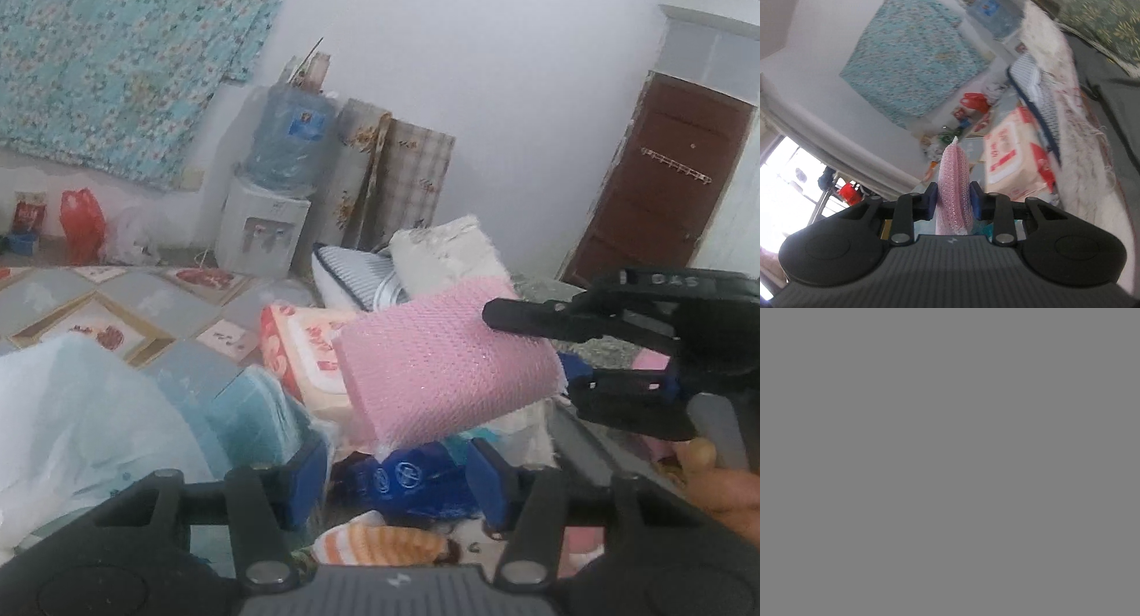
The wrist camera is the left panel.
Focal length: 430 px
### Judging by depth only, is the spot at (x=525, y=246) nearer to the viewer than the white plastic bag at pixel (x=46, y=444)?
No.

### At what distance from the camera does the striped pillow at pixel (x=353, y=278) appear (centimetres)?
Approx. 58.0 cm.

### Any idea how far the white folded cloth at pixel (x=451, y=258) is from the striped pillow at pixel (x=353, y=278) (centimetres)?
Approx. 13.3 cm.

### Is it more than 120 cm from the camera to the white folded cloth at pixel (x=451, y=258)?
No.

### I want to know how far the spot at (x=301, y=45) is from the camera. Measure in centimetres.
Approx. 148.7 cm.

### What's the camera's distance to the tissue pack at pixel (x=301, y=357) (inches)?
Approx. 13.8 in.

